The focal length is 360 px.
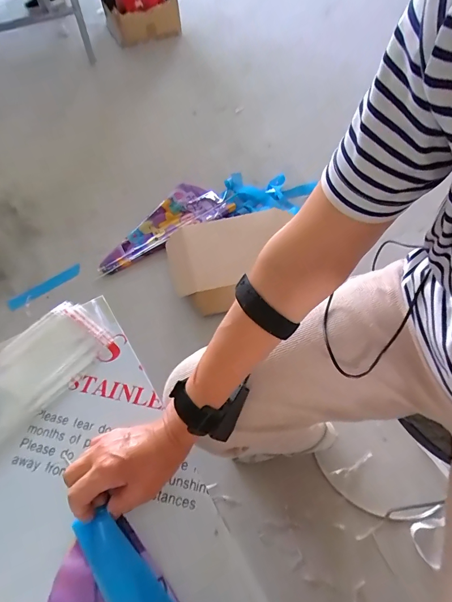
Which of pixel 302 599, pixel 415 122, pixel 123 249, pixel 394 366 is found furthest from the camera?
pixel 123 249

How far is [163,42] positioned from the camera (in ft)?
6.957

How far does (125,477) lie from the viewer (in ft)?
1.189

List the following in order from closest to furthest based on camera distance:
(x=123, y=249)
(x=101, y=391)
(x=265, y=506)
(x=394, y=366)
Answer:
(x=394, y=366) < (x=101, y=391) < (x=265, y=506) < (x=123, y=249)

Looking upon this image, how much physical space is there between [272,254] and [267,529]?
0.697m

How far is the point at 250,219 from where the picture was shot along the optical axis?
114.7 cm

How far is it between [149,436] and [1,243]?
47.56 inches

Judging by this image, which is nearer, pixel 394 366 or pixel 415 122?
pixel 415 122

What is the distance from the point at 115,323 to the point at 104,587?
0.308 metres

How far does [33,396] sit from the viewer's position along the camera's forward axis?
0.468 meters

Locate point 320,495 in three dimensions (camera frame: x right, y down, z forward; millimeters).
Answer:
(217, 447, 826)

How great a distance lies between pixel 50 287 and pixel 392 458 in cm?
103.7

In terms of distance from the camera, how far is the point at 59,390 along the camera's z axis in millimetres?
475

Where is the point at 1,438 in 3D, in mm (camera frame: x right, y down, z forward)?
(-276, 169, 441)

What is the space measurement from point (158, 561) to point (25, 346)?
12.72 inches

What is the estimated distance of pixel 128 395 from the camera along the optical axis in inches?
18.54

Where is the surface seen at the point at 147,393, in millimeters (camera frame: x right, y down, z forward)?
(-103, 122, 472)

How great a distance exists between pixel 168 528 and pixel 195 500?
3.9 cm

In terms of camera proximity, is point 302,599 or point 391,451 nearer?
point 302,599

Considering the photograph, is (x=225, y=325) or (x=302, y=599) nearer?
(x=225, y=325)

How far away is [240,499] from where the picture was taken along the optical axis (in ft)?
2.648

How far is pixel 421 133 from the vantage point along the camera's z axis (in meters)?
0.219

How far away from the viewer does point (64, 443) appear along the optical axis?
1.446 feet
